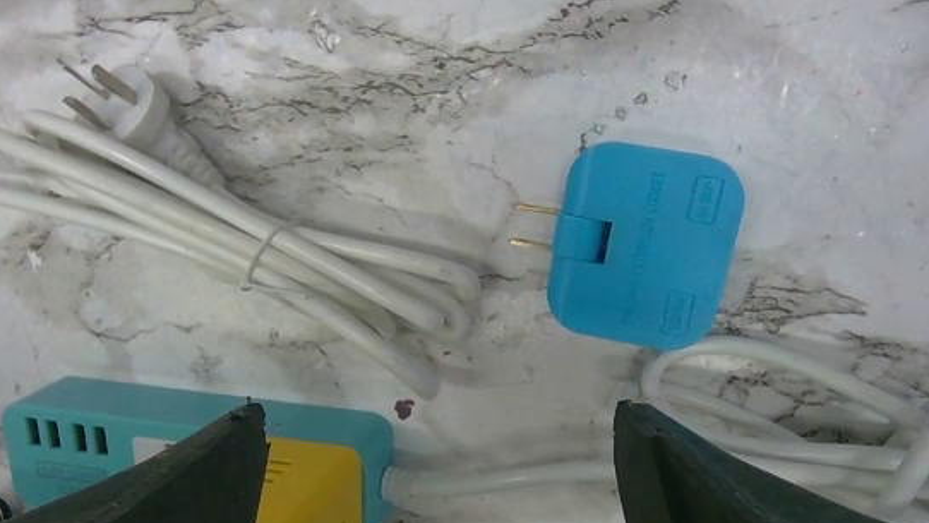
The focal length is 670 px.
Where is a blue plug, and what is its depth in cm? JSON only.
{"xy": [648, 216], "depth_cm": 21.7}
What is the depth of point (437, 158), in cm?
24.1
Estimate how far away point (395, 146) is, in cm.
24.3
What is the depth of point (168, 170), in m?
0.22
